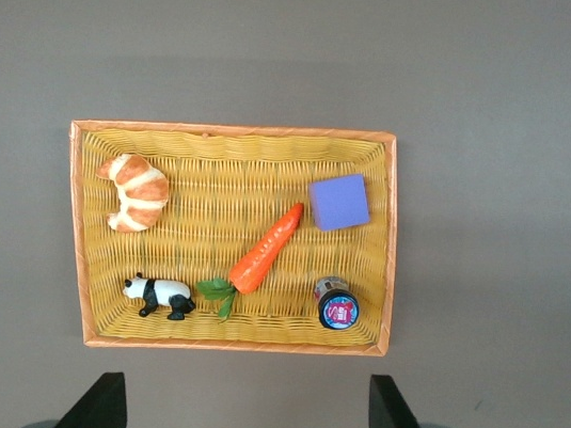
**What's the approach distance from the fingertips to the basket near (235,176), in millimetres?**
About 408 mm.

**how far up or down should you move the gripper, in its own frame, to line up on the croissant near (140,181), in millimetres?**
Up by 106 mm.

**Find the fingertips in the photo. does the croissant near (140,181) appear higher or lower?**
Higher.

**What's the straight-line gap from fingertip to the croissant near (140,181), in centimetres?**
About 40.6 cm.

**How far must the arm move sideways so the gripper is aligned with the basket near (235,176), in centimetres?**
Left by 4.2 cm.

